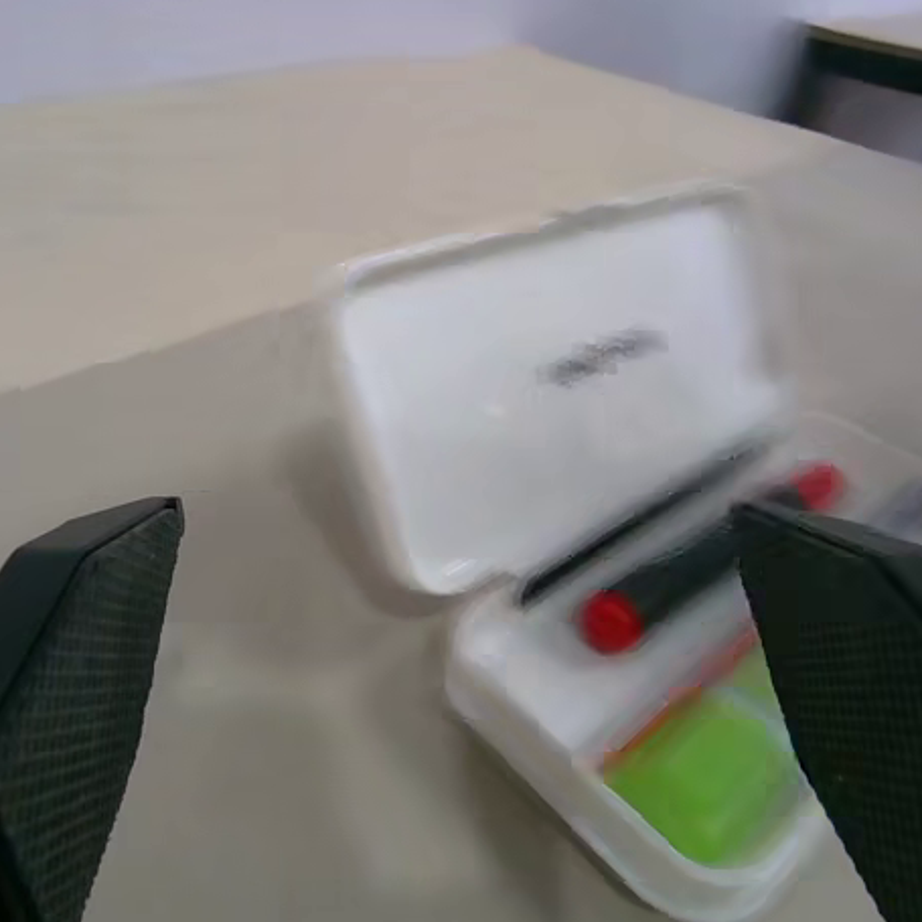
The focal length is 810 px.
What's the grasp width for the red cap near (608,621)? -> I'd estimate 15 mm.
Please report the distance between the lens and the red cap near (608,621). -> 201 mm or so.
